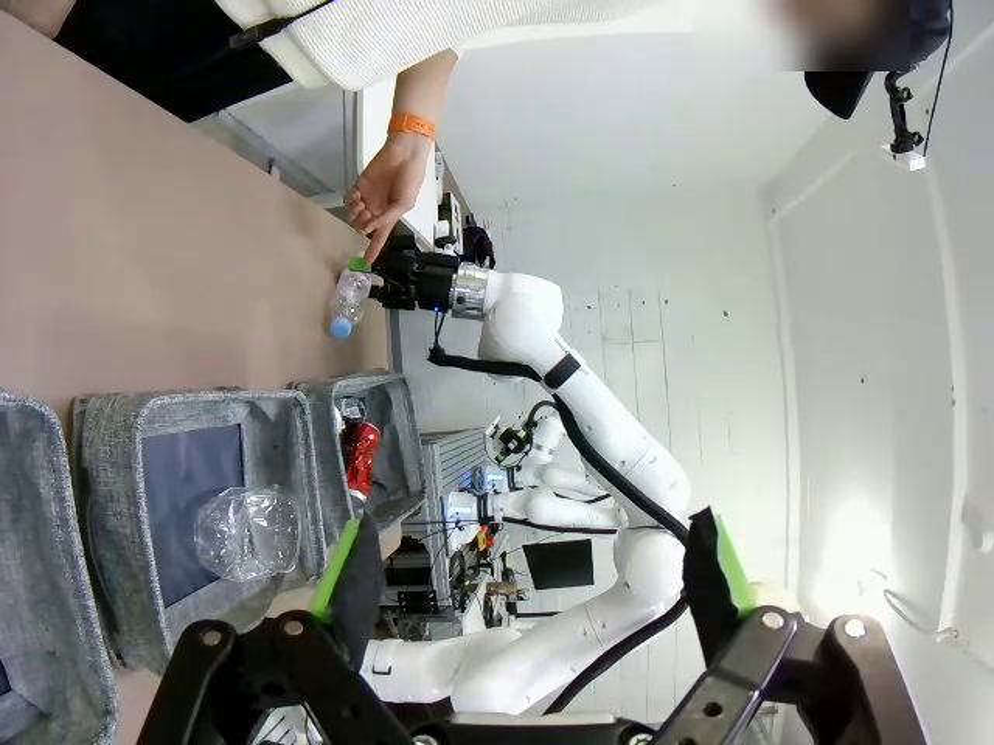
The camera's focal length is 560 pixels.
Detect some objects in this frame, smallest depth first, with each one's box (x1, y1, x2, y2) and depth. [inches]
gray fabric storage bin: [73, 390, 325, 672], 12.7 in
clear plastic container: [194, 487, 301, 582], 19.4 in
red can: [345, 422, 381, 498], 32.7 in
gray fabric storage bin: [292, 372, 426, 542], 37.4 in
black monitor: [522, 539, 593, 590], 114.6 in

